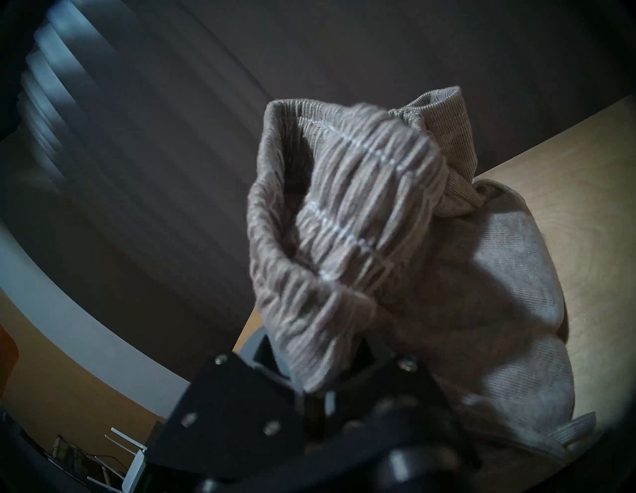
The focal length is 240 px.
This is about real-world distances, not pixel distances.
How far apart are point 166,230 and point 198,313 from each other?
35.57 inches

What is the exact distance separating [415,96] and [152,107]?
99.6 cm

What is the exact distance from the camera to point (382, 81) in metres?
0.65

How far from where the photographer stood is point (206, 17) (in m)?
0.64

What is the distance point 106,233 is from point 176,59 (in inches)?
59.64

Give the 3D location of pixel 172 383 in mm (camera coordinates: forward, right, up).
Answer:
(1038, -677, -657)

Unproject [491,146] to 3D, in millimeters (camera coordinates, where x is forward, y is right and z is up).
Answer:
(672, 546, 303)

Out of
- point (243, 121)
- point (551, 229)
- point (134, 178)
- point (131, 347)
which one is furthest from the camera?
point (134, 178)

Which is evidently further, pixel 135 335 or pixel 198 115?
pixel 135 335

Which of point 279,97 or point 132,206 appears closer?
point 279,97

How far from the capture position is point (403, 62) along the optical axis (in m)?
0.60

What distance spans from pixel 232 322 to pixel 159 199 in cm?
114.7

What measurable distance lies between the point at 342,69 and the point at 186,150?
70.8cm

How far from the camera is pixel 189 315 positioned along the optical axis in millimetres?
1993

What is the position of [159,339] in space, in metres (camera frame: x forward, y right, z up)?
(1.745, -1.207, -0.735)

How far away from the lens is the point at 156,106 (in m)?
0.87

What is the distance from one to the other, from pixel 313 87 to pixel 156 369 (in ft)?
4.39

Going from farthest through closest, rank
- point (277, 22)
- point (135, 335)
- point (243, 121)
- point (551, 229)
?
point (135, 335), point (243, 121), point (277, 22), point (551, 229)

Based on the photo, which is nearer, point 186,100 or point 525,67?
point 525,67

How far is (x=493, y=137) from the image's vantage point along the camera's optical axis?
651 millimetres

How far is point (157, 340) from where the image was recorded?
1.73m

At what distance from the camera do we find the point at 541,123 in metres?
0.57

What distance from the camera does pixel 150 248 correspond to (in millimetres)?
1548
